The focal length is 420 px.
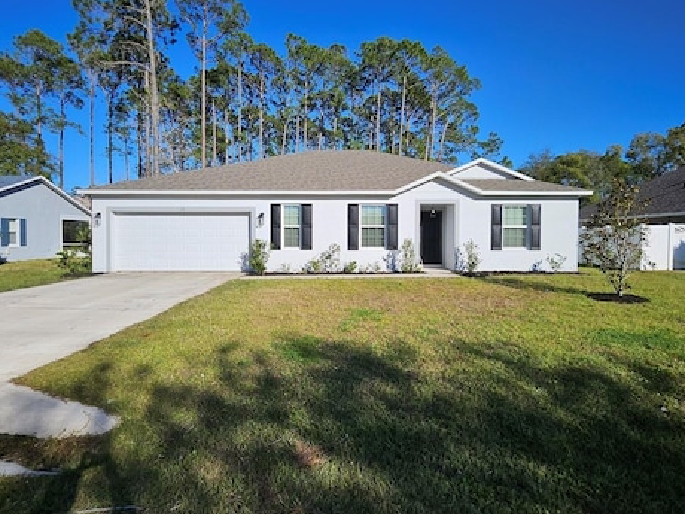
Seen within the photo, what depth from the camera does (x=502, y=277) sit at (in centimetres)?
1206

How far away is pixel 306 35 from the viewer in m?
29.2

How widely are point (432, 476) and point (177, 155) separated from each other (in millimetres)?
30848

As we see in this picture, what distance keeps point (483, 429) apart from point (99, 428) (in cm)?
281

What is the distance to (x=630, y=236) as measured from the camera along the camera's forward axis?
8297mm

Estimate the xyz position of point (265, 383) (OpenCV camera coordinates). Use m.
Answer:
(-0.71, 1.17, 4.00)

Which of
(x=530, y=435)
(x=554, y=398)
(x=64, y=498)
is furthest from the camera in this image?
(x=554, y=398)

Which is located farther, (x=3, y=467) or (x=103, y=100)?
(x=103, y=100)

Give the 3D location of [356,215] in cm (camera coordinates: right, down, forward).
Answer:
(45, -134, 1338)

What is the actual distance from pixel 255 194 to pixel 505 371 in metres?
10.5

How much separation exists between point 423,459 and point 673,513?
4.40 feet

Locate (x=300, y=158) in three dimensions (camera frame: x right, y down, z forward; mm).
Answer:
(-1778, -4172, 17871)

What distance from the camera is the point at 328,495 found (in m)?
2.41

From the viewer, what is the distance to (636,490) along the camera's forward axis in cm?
242

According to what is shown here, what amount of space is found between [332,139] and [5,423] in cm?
3084

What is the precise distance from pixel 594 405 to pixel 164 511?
3.27 metres

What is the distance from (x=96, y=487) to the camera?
2483mm

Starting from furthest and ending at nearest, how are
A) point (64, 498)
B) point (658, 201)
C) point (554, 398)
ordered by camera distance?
point (658, 201)
point (554, 398)
point (64, 498)

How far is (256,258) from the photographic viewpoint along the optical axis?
13.0 metres

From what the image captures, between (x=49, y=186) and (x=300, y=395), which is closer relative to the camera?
(x=300, y=395)

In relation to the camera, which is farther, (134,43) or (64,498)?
(134,43)

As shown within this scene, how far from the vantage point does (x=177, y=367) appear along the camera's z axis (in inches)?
172

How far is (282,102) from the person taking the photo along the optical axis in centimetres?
3124
